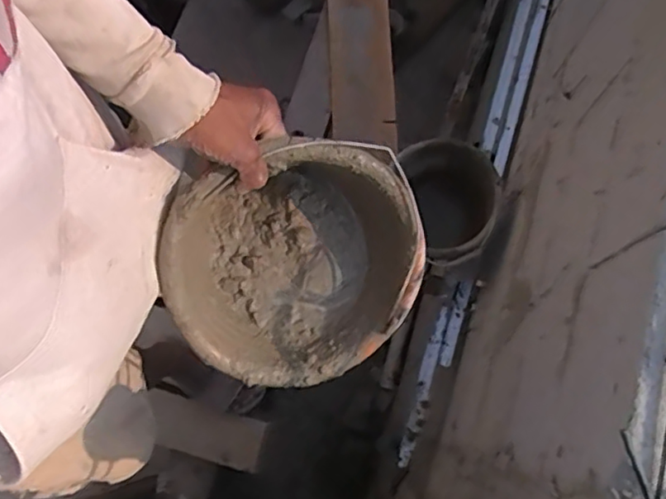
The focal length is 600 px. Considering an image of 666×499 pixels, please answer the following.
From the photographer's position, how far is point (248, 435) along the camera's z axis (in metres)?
1.362

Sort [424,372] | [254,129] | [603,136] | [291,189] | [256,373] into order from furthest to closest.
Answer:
[424,372] → [603,136] → [291,189] → [256,373] → [254,129]

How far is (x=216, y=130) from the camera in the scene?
1.599 feet

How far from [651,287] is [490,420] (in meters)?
0.567

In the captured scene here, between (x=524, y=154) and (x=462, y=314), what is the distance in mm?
436

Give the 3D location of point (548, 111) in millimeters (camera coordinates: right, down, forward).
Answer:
(482, -308, 1333)

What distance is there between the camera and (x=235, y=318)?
65.5cm

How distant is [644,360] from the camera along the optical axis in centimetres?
53.7

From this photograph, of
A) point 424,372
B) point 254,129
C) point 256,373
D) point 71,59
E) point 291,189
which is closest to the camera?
point 71,59

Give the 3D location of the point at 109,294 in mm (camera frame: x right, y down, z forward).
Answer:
(-174, 35, 464)

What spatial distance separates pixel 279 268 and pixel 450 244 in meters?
0.829

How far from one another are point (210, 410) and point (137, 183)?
970 millimetres

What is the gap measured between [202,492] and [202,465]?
0.061 meters

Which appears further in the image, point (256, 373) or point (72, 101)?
point (256, 373)

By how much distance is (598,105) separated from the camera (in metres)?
0.911

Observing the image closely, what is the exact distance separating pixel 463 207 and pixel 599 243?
67.8cm

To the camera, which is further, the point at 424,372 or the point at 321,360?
the point at 424,372

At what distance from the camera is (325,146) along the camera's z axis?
552mm

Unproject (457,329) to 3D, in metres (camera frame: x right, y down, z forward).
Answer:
(0.317, 0.203, 1.518)

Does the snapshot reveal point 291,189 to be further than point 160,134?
Yes

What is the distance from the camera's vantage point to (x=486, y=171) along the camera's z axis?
1353 millimetres

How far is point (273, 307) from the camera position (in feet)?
2.182

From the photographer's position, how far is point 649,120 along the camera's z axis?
0.721m
